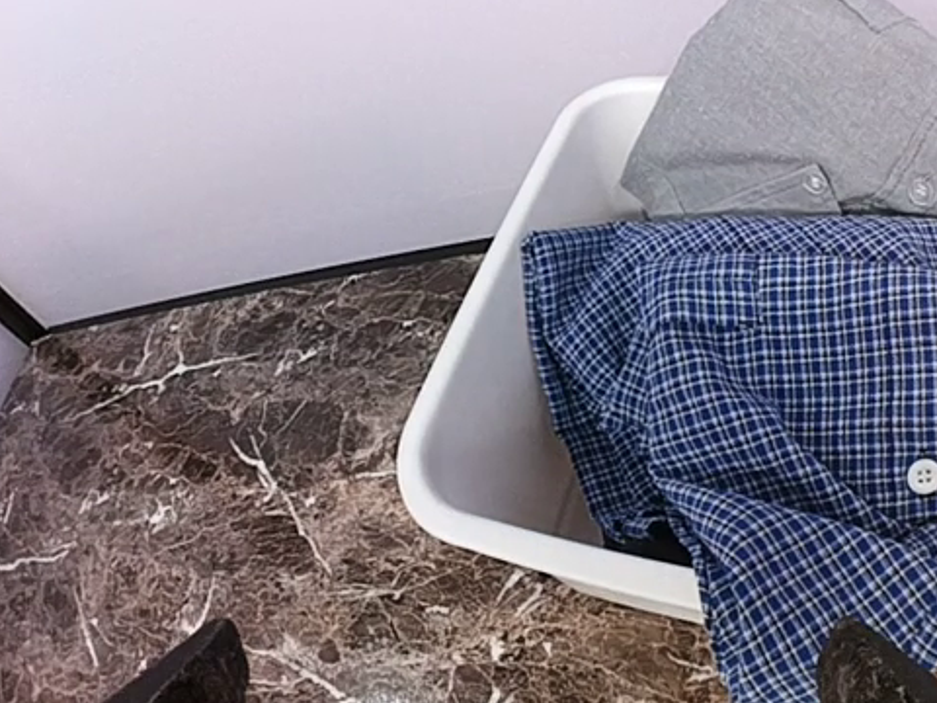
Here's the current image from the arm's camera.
- aim check on the white bin at (492, 444), tolerance 0.045 m
(yes/no)
- No.
- Quick sanity check: is the white button at (924, 477) closer than 0.4 m to the end effector tips? (yes/no)
- Yes.
- Tell me whether the jaws would still fall short of the white bin at (492, 444) once pushed 0.11 m along their axis. (yes/no)
- Yes.
